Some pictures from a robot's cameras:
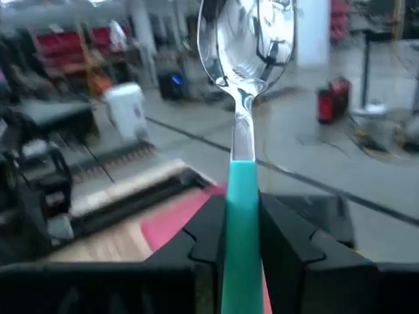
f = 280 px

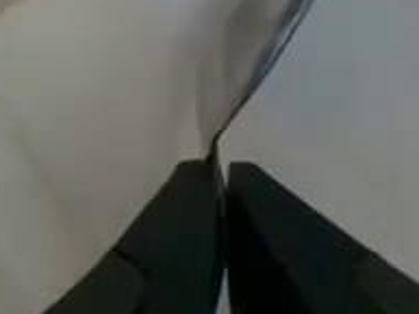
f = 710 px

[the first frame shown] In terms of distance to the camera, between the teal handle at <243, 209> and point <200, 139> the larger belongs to point <200, 139>.
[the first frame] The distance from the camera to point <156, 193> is 0.66 meters.
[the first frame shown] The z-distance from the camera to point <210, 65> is 0.12 meters.
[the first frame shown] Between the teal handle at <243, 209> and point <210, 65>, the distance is 0.06 meters.
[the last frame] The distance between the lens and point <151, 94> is 0.12 meters.
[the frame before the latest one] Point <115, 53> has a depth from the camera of 4.91 meters.
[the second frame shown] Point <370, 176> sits 0.13 meters from the camera.
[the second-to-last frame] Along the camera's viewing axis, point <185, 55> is 5.39 meters out.
